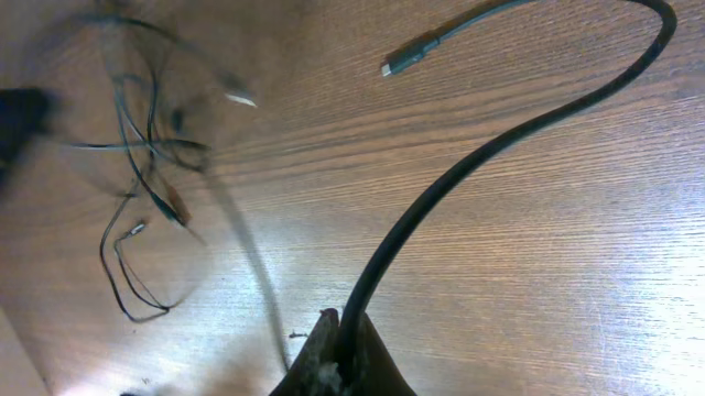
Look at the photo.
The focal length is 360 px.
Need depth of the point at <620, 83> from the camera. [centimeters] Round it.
I'd estimate 19 centimeters.
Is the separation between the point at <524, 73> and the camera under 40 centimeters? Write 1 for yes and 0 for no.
1
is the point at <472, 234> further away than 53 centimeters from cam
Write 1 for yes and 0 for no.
0
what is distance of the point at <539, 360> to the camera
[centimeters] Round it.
Maybe 26 centimeters.
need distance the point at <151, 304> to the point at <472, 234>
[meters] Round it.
About 0.45 meters.
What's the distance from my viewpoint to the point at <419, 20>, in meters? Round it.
About 0.23 meters.
